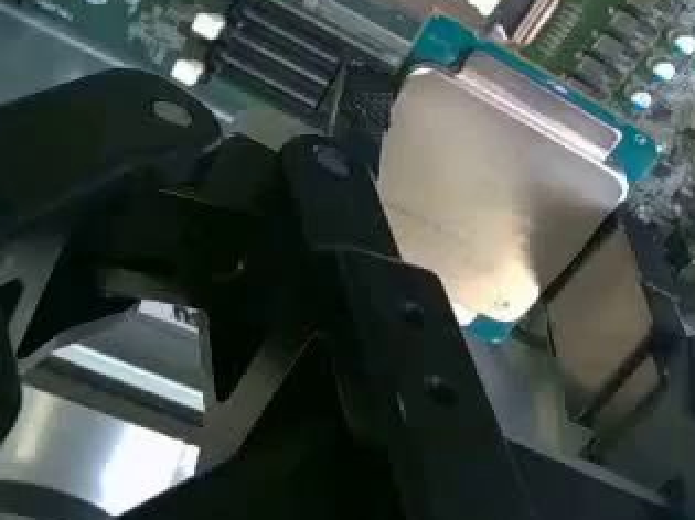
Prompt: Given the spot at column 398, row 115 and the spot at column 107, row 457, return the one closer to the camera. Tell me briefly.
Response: The spot at column 398, row 115, it seems.

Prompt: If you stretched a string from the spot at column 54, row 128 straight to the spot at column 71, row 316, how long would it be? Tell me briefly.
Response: About 2.2 cm apart.

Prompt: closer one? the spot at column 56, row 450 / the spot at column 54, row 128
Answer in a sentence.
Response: It's the spot at column 54, row 128.

